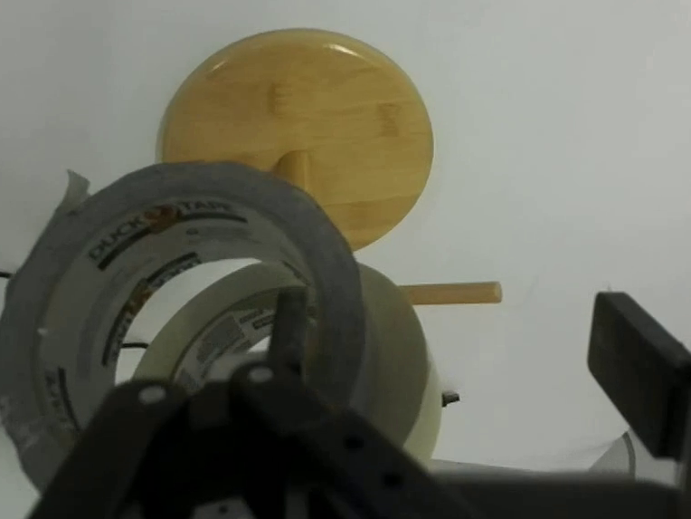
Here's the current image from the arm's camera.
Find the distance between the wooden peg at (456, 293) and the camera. Approx. 49.0 cm
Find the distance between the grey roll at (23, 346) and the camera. Approx. 16.1 cm
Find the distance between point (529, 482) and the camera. Approx. 9.7 cm
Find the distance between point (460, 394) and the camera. Approx. 57.6 cm
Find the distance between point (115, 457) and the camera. Approx. 9.7 cm
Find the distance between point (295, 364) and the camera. Approx. 12.8 cm
